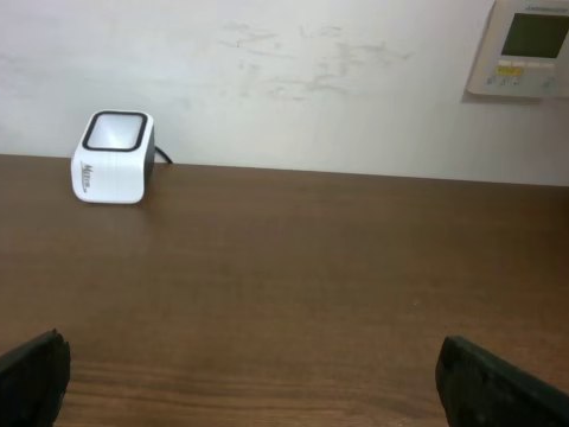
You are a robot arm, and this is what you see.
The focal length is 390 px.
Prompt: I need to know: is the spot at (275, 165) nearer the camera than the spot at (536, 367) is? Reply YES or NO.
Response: NO

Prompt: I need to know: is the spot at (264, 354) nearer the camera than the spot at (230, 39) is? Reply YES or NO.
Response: YES

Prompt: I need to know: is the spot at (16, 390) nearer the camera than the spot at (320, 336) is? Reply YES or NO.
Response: YES

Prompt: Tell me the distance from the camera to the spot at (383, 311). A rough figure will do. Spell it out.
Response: Three hundred sixty-one millimetres

